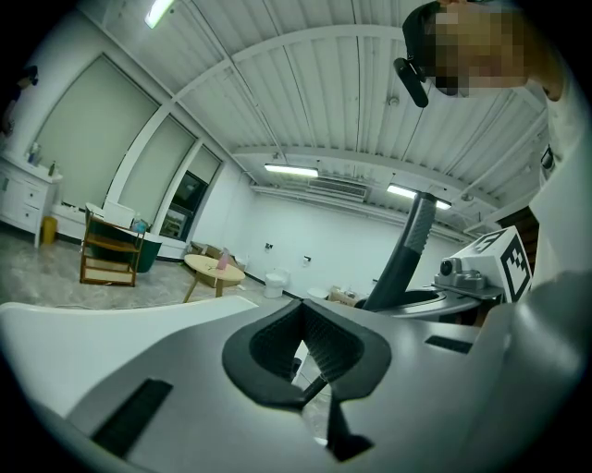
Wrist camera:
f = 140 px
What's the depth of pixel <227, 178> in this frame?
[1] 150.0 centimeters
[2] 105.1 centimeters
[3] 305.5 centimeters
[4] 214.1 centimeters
[3]
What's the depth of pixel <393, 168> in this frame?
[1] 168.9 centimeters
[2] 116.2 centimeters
[1]
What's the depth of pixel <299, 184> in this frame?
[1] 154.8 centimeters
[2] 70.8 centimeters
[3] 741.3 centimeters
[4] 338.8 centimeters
[4]
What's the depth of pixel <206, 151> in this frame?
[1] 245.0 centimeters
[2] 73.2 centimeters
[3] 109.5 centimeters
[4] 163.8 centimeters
[1]
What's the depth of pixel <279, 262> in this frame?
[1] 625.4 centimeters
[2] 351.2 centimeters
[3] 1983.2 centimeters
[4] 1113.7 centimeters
[2]
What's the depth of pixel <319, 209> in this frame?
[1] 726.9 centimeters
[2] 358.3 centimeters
[2]
